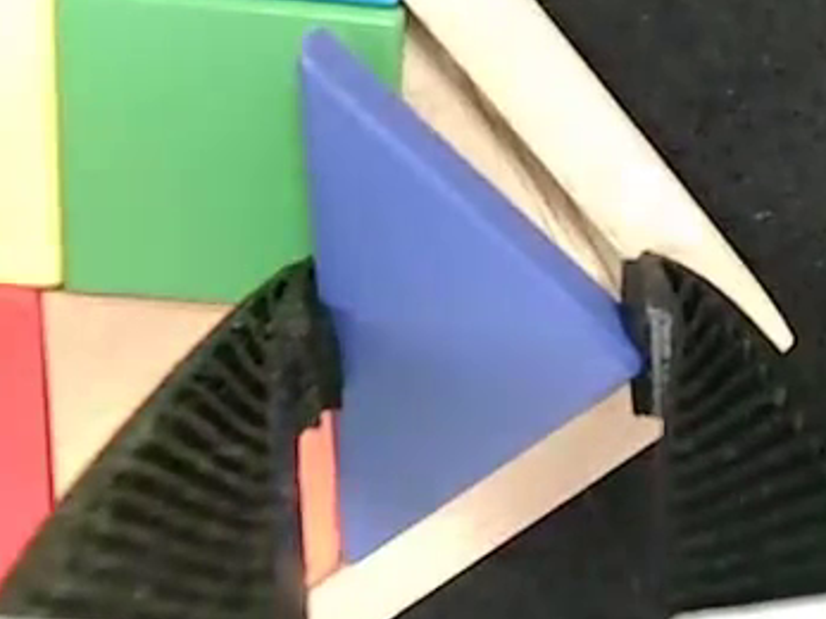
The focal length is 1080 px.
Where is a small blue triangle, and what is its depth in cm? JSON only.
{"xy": [479, 341], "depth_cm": 11.8}
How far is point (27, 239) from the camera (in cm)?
12.5
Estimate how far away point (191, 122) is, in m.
0.12
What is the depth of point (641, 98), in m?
0.13
